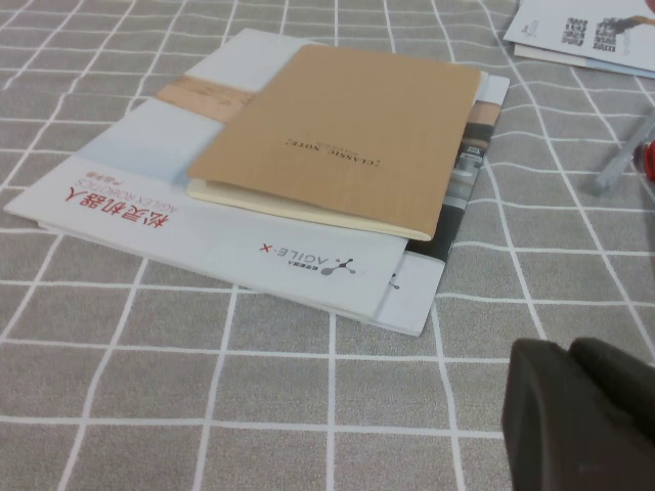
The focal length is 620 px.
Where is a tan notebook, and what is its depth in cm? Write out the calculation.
Location: (338, 138)
Endpoints: (250, 102), (454, 155)
Apparent span = √((454 - 250)² + (155 - 102)²) = 211 px
Real span ≈ 14.1 cm
Depth = focal length × real span / apparent span = 620 × 14.1 / 211 = 41.4 cm
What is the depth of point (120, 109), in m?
0.435
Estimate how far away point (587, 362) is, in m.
0.102
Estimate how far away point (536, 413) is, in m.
0.094
